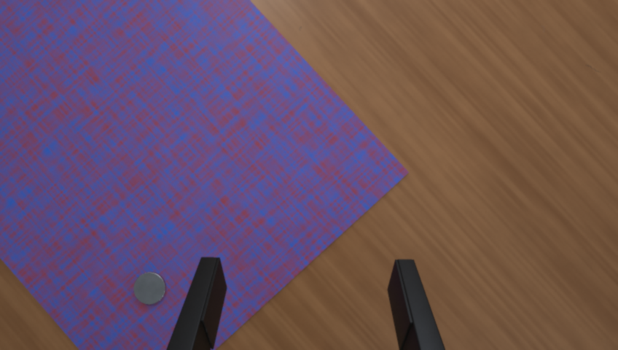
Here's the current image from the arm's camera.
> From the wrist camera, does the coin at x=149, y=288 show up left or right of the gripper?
left
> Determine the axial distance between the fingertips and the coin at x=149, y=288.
4.2 centimeters
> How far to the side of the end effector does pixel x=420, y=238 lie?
right 6.9 centimeters
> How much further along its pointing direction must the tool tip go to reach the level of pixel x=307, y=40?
14.3 centimeters
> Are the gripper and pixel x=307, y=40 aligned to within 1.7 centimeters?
no
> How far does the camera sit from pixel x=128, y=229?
21.0 centimeters
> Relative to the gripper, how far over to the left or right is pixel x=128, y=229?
left 11.2 centimeters
